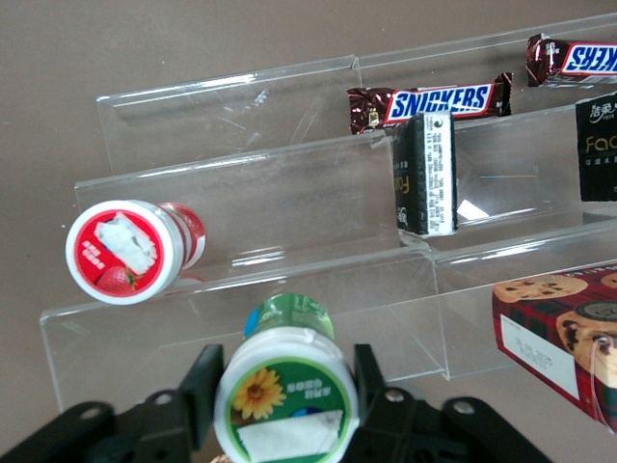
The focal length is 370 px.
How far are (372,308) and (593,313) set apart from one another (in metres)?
0.108

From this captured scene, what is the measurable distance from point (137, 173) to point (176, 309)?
17.8cm

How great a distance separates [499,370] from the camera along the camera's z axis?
1.250 ft

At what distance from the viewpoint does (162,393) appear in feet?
0.356

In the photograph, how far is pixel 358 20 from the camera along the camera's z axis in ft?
1.152

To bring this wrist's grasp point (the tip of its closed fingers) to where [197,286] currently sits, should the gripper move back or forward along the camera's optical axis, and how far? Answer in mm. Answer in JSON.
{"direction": "forward", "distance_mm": 66}

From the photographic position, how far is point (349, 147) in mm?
355

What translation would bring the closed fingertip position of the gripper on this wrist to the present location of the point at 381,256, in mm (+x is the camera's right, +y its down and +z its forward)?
(51, -39, 68)

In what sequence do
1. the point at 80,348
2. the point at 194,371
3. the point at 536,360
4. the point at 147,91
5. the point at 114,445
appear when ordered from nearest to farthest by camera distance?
the point at 114,445 < the point at 194,371 < the point at 536,360 < the point at 80,348 < the point at 147,91

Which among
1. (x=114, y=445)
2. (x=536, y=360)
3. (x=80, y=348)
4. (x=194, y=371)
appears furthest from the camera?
(x=80, y=348)

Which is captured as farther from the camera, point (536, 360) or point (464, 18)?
point (464, 18)

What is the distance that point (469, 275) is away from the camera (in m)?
0.224

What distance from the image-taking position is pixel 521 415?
38.5 cm

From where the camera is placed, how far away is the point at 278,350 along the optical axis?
132 millimetres

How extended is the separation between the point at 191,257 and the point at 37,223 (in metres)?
0.213

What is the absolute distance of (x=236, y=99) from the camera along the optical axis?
35.0cm

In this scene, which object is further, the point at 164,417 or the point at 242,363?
the point at 242,363

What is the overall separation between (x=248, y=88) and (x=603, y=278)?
0.311 meters

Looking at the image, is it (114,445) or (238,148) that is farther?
(238,148)

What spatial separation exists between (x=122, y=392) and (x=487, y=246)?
0.773 ft

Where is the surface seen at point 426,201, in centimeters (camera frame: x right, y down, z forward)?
(6.8, -1.9, 22.3)

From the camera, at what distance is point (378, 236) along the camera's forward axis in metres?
0.364

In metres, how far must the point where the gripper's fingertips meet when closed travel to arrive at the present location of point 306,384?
0.025

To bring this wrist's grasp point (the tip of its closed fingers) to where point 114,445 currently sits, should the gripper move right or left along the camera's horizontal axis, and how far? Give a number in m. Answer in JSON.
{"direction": "left", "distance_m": 0.041}

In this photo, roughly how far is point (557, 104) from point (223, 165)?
327 millimetres

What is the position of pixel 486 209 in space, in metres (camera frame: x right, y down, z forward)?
(0.163, -0.021, 0.348)

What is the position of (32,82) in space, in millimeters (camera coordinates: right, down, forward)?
(-259, -138, 340)
